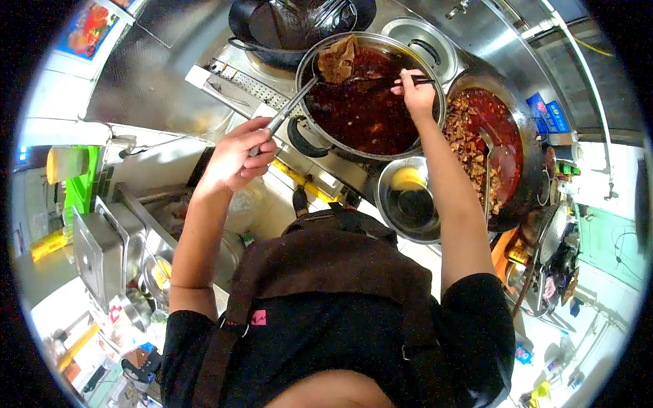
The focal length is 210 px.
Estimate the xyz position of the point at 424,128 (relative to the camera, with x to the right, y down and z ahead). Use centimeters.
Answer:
(17.9, -15.2, 35.6)

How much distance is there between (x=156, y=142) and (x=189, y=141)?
28.2 cm

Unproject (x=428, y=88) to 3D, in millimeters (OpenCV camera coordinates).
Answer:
(197, -242, 342)

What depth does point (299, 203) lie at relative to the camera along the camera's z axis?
1319 millimetres

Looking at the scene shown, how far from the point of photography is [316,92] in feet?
1.538

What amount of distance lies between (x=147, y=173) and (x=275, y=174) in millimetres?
811

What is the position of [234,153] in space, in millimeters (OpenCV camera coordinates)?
(-127, -69, 243)

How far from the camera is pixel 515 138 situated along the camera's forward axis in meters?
0.500

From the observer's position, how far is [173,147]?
31.22 inches

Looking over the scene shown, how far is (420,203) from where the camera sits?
603mm

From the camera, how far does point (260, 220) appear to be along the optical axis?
110.1cm

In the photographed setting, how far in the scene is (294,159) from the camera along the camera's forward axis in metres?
1.315

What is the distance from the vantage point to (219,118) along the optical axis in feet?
3.570

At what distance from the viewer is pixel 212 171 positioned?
0.241 meters

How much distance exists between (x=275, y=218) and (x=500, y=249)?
3.828 ft
